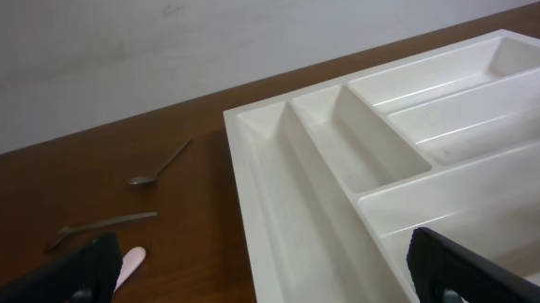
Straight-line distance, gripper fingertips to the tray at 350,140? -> 0.325 m
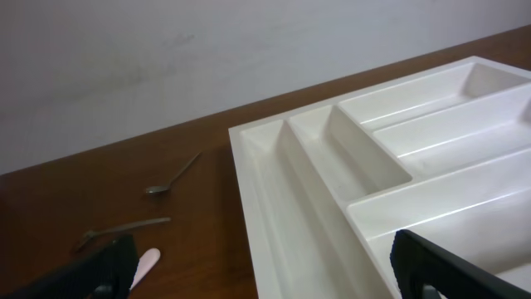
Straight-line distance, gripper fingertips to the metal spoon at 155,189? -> 0.372 m
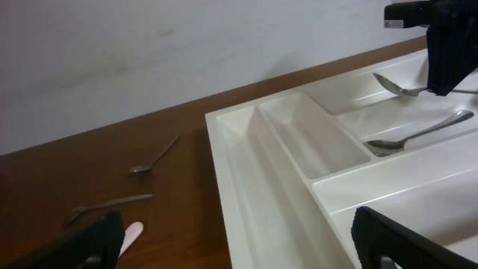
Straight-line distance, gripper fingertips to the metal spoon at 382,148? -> 0.320 m
